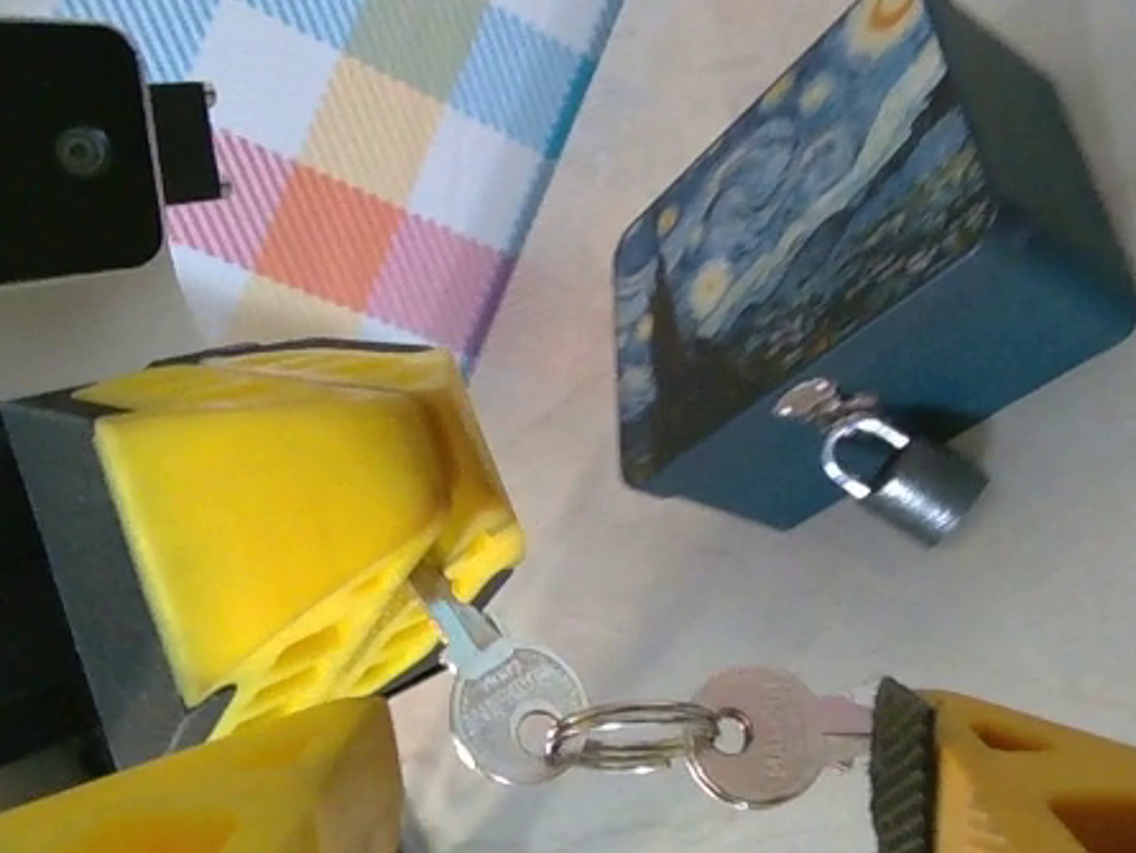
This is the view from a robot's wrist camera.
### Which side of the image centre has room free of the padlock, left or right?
left

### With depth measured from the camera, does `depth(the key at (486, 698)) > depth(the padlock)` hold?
no

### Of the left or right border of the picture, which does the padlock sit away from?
left

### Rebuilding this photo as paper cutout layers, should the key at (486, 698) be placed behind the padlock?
no

